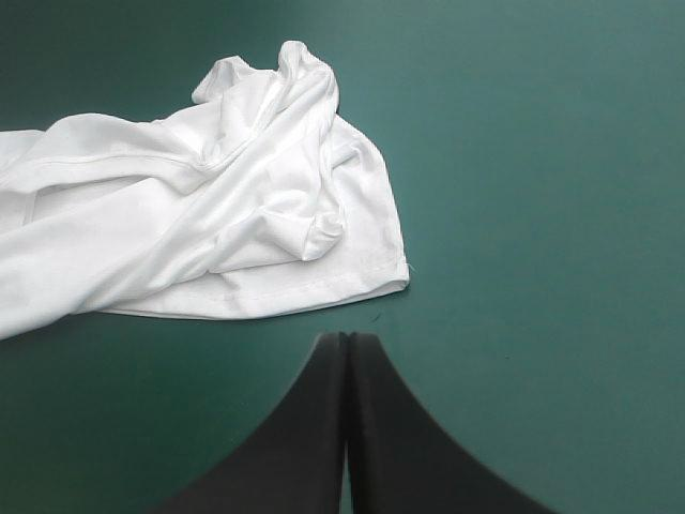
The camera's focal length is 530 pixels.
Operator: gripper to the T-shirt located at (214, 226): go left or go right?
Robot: Left
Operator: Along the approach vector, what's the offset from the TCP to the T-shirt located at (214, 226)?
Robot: Approx. 27.0 centimetres
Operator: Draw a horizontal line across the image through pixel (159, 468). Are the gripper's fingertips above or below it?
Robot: Above
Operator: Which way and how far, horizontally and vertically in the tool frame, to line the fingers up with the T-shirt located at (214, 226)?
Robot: Left by 9.8 centimetres and down by 6.3 centimetres
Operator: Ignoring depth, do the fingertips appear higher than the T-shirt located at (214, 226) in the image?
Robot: No
